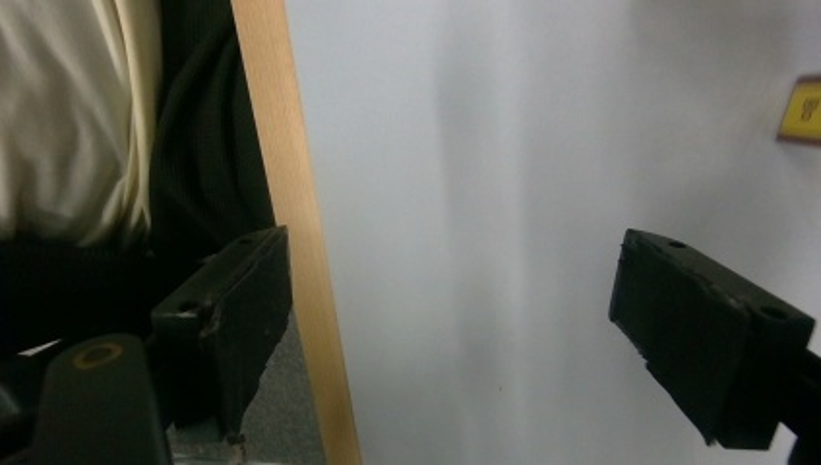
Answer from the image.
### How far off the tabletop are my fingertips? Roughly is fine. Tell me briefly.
The tips are 0.08 meters up.

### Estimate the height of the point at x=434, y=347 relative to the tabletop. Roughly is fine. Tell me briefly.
Its height is 0.00 meters.

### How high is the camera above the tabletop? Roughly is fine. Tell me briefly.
It's 0.18 meters up.

